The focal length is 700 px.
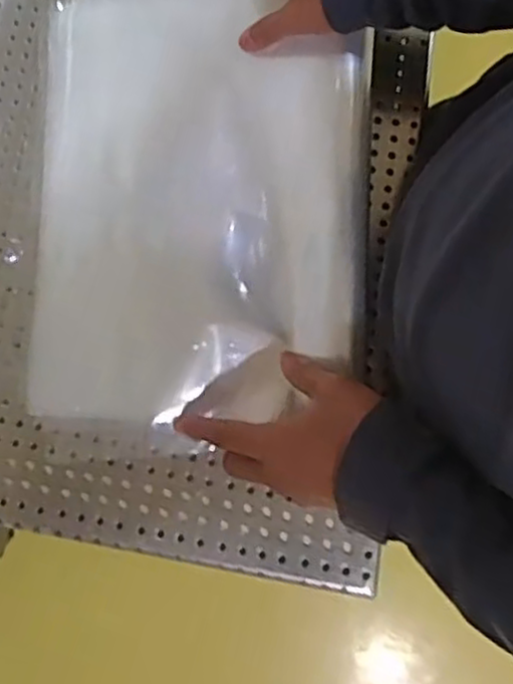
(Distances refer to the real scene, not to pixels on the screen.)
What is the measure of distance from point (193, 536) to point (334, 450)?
14.4cm

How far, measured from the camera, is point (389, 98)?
20.01 inches

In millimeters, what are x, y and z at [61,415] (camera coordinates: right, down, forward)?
(-138, 46, 516)

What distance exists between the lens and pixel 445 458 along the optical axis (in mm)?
421

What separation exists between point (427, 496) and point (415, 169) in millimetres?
227

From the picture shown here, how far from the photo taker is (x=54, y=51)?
1.621 feet

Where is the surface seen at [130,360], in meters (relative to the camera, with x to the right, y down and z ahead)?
(-0.091, 0.008, 0.513)

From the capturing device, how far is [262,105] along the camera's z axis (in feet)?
1.628

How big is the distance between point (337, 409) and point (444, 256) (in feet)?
0.415

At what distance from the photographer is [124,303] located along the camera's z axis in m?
0.510

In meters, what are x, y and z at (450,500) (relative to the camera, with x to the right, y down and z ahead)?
(0.101, 0.076, 0.410)

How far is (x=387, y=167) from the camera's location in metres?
0.510

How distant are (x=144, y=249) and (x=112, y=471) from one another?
0.510 ft

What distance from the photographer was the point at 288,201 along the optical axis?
0.514 metres

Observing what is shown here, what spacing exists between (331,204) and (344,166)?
3.0 cm

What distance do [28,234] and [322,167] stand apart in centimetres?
22.7

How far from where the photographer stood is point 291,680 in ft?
7.275

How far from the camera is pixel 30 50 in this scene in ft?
1.666
